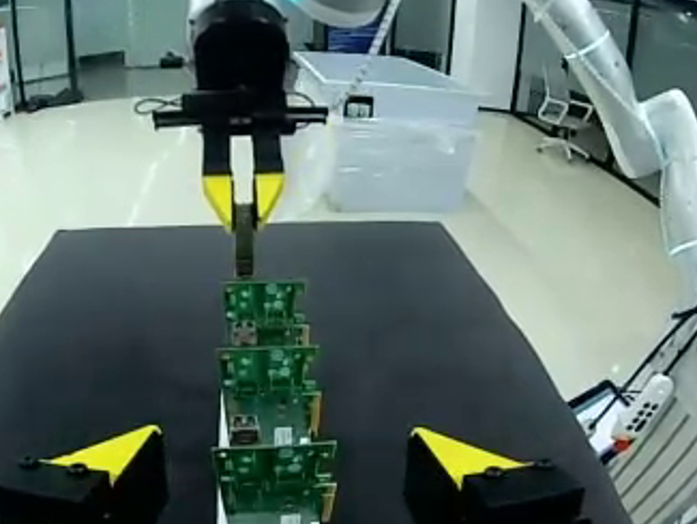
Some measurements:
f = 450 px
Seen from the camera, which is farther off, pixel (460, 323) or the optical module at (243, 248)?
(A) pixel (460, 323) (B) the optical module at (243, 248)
(A)
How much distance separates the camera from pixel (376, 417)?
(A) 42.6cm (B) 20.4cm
(A)
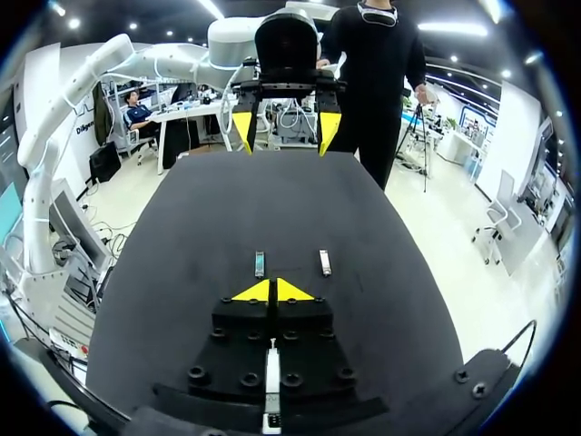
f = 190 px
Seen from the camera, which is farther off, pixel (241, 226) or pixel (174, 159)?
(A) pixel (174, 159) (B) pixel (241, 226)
(A)
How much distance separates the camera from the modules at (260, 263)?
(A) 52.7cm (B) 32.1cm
(B)
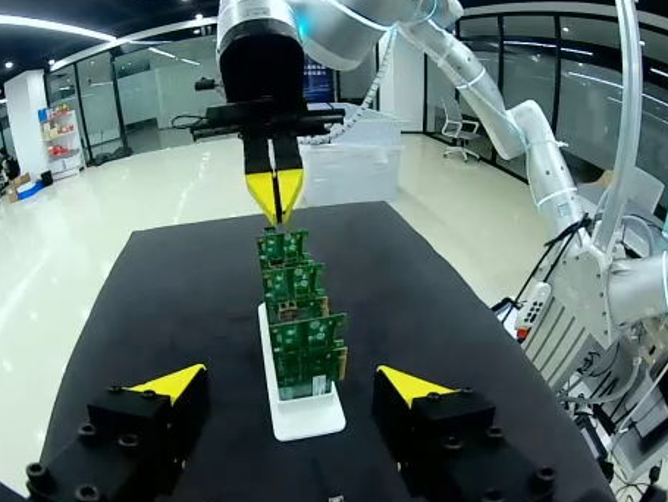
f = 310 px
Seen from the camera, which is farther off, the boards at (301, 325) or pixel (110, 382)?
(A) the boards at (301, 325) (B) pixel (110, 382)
(B)
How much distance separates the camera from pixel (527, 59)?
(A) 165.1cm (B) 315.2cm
(B)
